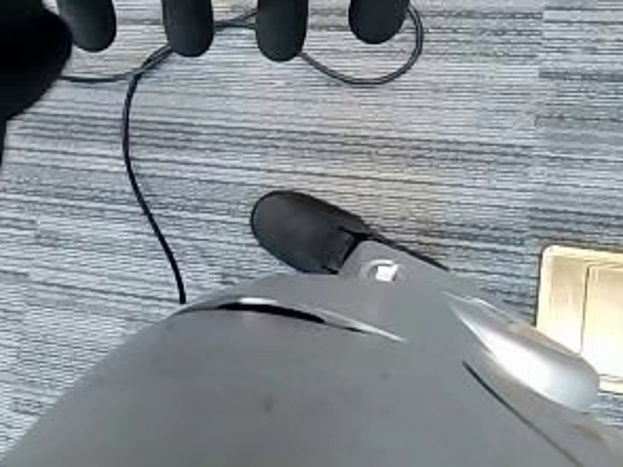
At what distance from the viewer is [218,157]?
0.63 m

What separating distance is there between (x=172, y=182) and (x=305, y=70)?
0.17 m

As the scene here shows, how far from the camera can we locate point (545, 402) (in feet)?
0.44

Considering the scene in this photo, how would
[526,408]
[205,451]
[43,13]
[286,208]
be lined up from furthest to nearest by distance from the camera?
[286,208] → [526,408] → [205,451] → [43,13]

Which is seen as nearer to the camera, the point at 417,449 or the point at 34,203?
the point at 417,449

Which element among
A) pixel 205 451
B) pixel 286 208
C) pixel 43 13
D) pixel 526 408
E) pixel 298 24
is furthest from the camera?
pixel 286 208

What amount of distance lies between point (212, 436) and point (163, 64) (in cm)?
58.7

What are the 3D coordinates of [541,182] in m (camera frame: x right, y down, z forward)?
(0.199, -0.046, 0.612)

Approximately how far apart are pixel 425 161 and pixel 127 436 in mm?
541

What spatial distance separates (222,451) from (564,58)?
600 mm

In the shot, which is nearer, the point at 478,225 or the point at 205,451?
the point at 205,451

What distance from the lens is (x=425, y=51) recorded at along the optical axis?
0.62m

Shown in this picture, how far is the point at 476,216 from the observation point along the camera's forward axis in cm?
61.2

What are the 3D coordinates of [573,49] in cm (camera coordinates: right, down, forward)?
(22.9, -16.4, 61.7)

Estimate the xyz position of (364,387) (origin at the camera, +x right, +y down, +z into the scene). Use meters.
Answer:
(0.009, 0.026, 0.119)

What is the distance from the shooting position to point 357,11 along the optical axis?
0.551 feet

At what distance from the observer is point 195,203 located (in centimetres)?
62.8

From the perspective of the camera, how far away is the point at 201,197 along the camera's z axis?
0.63 metres

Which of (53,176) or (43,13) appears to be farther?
(53,176)

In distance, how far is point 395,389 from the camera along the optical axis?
12.1 cm

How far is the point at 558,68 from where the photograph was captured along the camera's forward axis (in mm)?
617

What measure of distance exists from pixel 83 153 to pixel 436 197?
344mm
